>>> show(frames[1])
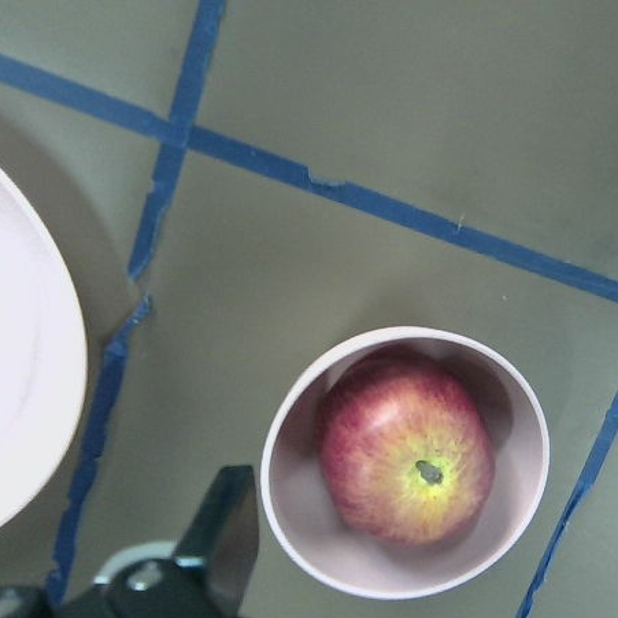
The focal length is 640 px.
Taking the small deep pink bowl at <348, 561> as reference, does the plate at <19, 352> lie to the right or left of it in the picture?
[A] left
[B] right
[A] left
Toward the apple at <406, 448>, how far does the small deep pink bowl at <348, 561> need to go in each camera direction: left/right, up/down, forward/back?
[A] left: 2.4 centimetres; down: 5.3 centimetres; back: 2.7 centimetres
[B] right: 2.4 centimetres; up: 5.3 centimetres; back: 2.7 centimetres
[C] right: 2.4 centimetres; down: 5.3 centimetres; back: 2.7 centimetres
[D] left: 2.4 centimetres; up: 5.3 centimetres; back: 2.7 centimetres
[B] right: 2.4 centimetres; up: 5.3 centimetres; back: 2.7 centimetres
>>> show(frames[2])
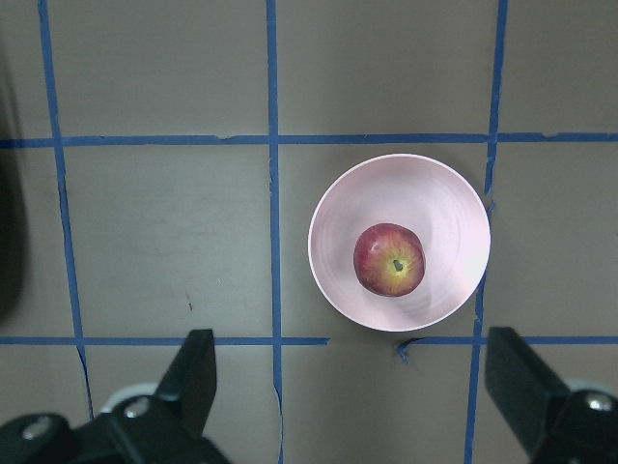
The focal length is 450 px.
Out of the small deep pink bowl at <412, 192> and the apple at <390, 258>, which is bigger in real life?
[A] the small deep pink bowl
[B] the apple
[A] the small deep pink bowl
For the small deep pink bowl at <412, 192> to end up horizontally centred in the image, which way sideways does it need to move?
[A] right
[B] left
[B] left
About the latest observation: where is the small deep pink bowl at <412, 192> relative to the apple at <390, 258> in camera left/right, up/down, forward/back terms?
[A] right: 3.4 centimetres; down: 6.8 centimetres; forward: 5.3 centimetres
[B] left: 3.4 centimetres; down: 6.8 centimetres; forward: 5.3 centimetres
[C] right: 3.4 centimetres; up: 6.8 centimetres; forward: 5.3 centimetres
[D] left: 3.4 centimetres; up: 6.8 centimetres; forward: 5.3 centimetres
[C] right: 3.4 centimetres; up: 6.8 centimetres; forward: 5.3 centimetres
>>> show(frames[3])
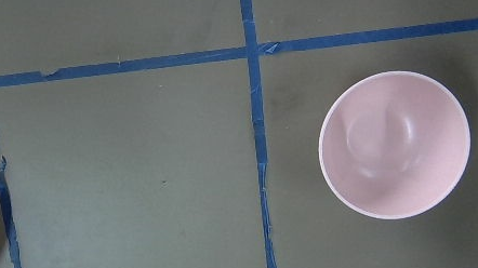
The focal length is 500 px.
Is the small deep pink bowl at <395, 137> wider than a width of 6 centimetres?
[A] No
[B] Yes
[B] Yes
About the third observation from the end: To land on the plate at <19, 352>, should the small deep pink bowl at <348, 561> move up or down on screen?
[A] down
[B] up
[B] up
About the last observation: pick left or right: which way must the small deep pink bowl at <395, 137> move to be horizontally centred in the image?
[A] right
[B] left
[B] left
